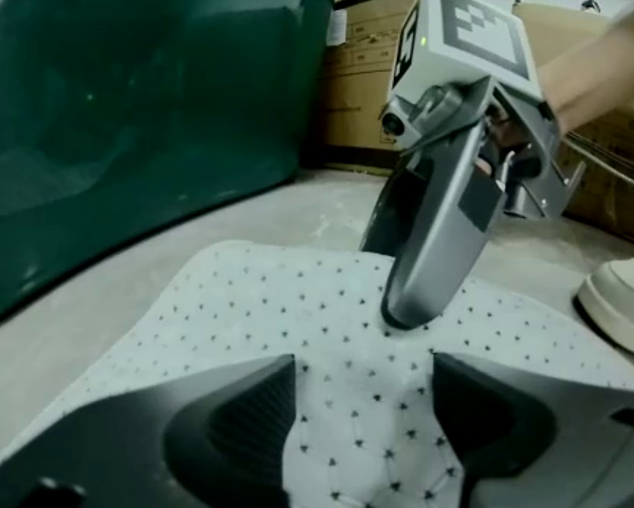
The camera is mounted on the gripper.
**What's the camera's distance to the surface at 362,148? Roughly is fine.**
0.56 metres

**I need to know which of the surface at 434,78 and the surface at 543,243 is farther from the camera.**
the surface at 543,243

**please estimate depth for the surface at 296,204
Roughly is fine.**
0.36 metres

